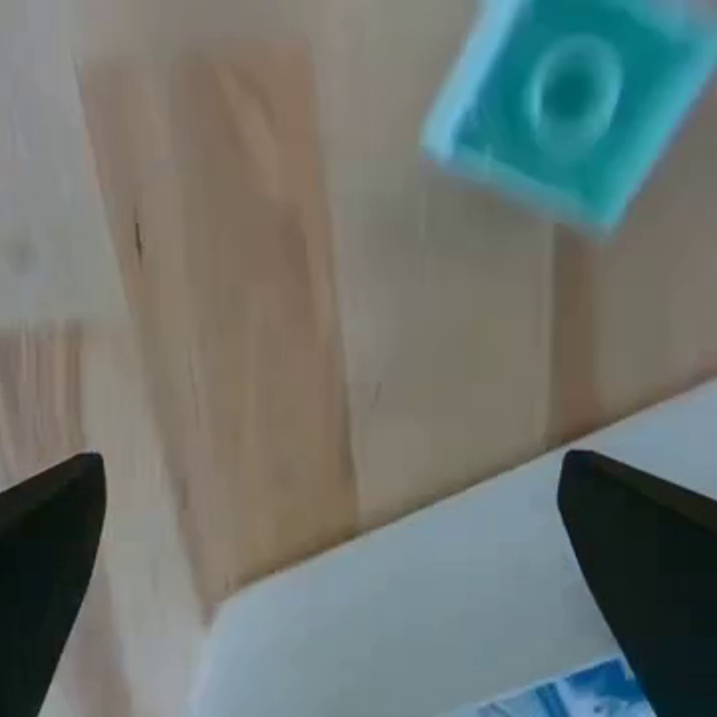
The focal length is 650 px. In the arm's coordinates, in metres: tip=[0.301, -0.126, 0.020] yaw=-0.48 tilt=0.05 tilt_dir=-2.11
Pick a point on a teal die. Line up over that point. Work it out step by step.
Teal die: at (582, 72)
Spot straight below the gripper: (327, 391)
Gap right in the image: about 0.036 m
Gap up in the image: about 0.063 m
Image right, in the arm's axes = (cos(yaw), sin(yaw)) = (cos(-0.48), sin(-0.48)) = (0.887, -0.462)
Image up, in the arm's axes = (-sin(yaw), cos(yaw)) = (0.462, 0.887)
Move = gap right * image right + gap up * image up = 0.036 * (0.887, -0.462) + 0.063 * (0.462, 0.887) = (0.061, 0.039) m
New position = tip + move = (0.301, -0.126) + (0.061, 0.039) = (0.362, -0.087) m
Distance to move = sqrt(0.061^2 + 0.039^2) = 0.072 m
Lined up before the move (within 0.02 m)? 0.072 >= 0.02, so no
